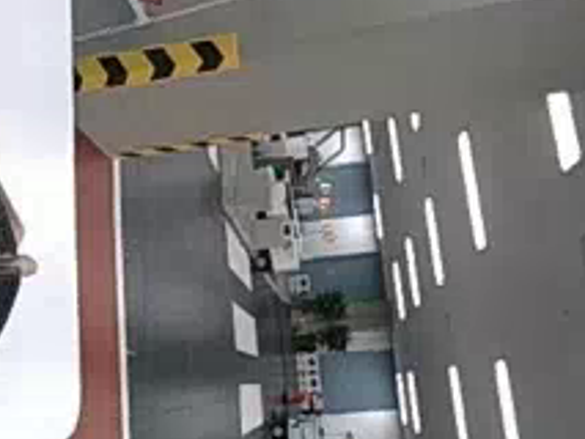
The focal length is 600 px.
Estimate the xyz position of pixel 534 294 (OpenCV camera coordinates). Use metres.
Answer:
(1.917, 0.616, 5.016)

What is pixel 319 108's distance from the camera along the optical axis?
2755 mm

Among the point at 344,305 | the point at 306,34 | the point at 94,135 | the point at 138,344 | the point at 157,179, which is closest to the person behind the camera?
the point at 306,34

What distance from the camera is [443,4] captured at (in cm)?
221.8

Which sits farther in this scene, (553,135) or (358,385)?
(358,385)

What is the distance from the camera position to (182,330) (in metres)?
4.227

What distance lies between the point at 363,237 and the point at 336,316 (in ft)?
6.440

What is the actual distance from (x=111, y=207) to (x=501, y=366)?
175.21 inches

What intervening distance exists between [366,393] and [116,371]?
39.837 ft

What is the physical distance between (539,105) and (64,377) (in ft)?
15.342

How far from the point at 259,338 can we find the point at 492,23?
6791 mm

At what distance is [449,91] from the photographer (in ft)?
9.067

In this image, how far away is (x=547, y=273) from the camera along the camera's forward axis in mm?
4708

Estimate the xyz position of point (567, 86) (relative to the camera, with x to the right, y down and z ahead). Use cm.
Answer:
(120.1, -58.3, 284.7)

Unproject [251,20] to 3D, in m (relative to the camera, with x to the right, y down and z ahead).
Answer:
(-0.160, -0.737, 2.263)

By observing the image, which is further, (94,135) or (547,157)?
(547,157)

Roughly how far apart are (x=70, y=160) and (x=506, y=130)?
5.253 metres

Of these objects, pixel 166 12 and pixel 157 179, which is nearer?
pixel 166 12

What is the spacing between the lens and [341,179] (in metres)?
14.174

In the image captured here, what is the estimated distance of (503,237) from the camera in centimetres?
570.0

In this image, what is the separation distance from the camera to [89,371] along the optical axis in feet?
8.139

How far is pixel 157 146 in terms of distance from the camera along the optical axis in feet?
9.685

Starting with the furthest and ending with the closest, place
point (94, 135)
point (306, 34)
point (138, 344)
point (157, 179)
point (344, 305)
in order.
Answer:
point (344, 305) → point (157, 179) → point (138, 344) → point (94, 135) → point (306, 34)
